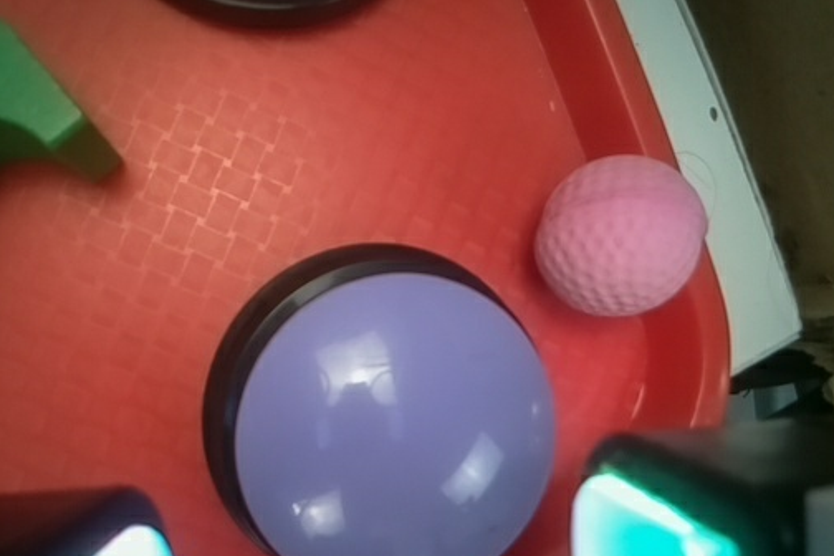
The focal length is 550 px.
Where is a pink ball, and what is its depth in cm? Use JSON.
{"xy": [624, 235], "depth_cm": 12.4}
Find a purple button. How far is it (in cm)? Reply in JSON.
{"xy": [391, 434], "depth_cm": 11.0}
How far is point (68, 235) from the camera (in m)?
0.134
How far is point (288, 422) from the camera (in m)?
0.109
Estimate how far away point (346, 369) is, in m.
0.110
